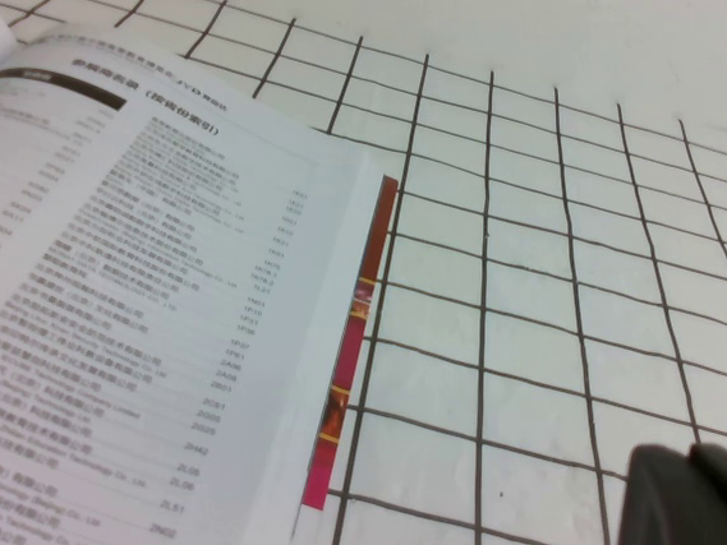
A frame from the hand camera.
Looking at this photo, is the spot at pixel <380, 489> or the spot at pixel <719, 472> farther from where the picture was taken?
Options: the spot at pixel <380, 489> | the spot at pixel <719, 472>
the spot at pixel <380, 489>
So how far away from us is the spot at pixel <713, 498> in this picture?
Options: 6 cm | 10 cm
10 cm
Estimate depth: the spot at pixel <487, 349>.
Options: 60 cm | 104 cm | 179 cm | 35 cm
35 cm
Can you tell if the spot at pixel <360, 301> is closer to the camera than the spot at pixel <459, 531>?
Options: No | Yes
No
Length of the straight line joining the spot at pixel <719, 472> and the spot at pixel <459, 531>?
Options: 66 cm | 28 cm | 43 cm | 19 cm
19 cm
Find the distance between the spot at pixel <360, 301> and the spot at pixel <380, 489>.
Options: 4 cm | 9 cm
9 cm
Kindly provide the distance between the spot at pixel <105, 463> and the spot at pixel <487, 349>.
Options: 10 cm | 29 cm | 17 cm | 6 cm
17 cm
